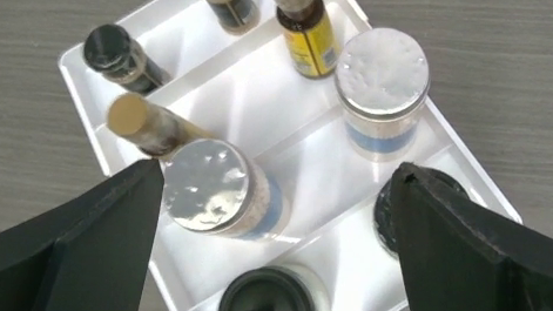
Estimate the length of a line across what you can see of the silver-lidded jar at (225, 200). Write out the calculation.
True size ≈ 5.6 cm
Edges: (222, 236), (232, 145)
Size in pixels = √((232 - 222)² + (236 - 145)²) = 92 px
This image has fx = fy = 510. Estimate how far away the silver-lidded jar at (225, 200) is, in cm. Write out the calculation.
Depth = focal length × true size / size in pixels = 510 × 5.6 / 92 = 31.0 cm
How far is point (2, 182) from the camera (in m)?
0.510
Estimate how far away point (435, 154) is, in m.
0.432
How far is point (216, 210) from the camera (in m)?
0.305
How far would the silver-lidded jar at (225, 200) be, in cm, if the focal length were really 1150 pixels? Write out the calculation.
Depth = focal length × true size / size in pixels = 1150 × 5.6 / 92 = 70.0 cm
